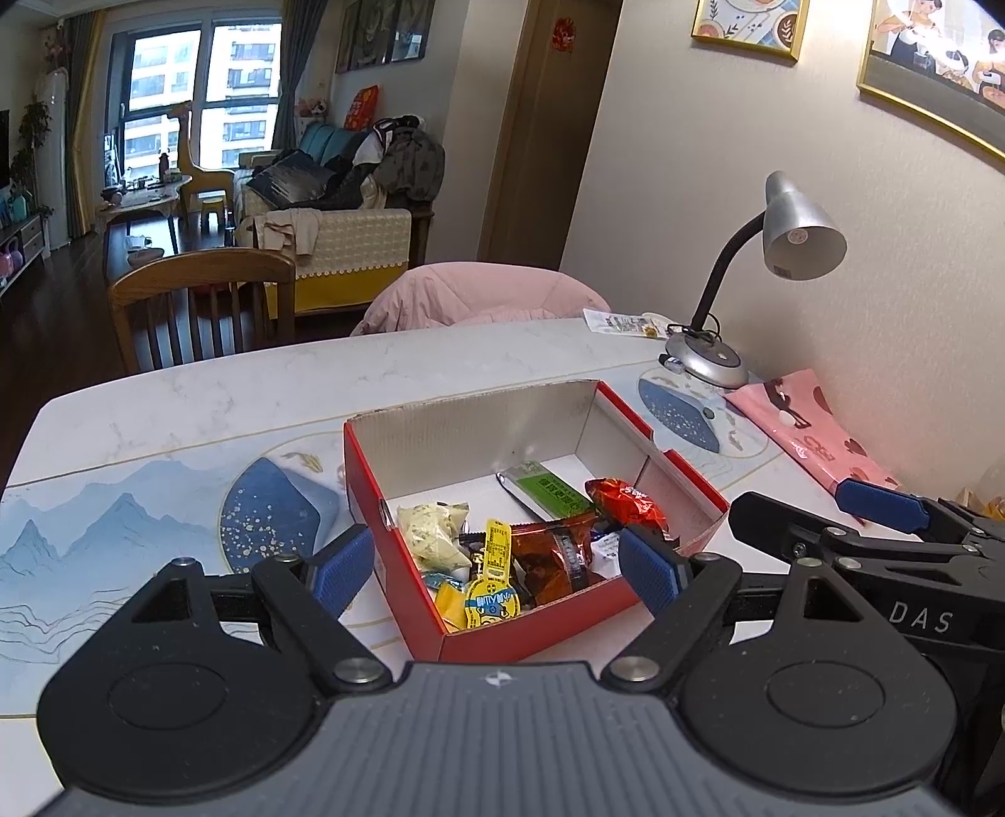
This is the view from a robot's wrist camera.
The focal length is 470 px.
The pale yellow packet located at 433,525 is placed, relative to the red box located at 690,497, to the left in this shot.
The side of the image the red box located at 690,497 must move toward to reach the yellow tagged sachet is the left.
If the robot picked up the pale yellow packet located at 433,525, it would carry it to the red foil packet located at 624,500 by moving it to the right in the frame.
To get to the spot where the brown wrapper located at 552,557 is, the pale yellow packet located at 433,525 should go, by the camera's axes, 4 inches to the right, 1 inch down and 1 inch back.
